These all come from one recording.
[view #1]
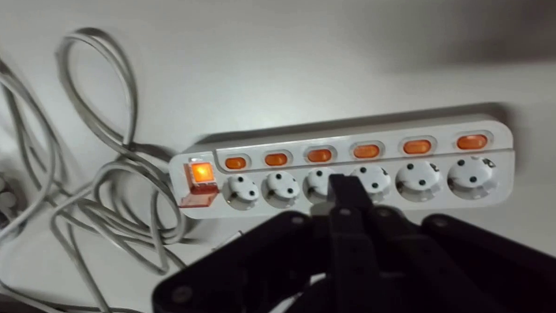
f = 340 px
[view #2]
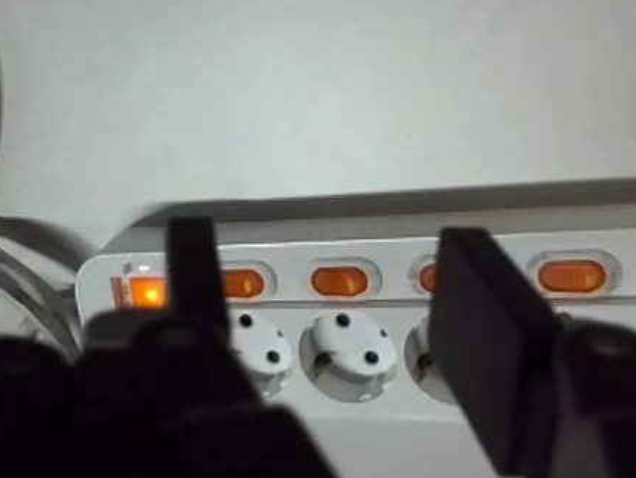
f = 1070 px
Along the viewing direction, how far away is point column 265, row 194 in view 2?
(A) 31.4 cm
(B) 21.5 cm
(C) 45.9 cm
(C)
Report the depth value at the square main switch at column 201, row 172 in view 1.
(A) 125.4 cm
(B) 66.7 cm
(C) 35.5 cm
(C)
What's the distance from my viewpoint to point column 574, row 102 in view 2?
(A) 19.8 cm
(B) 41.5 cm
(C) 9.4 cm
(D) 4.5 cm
(B)
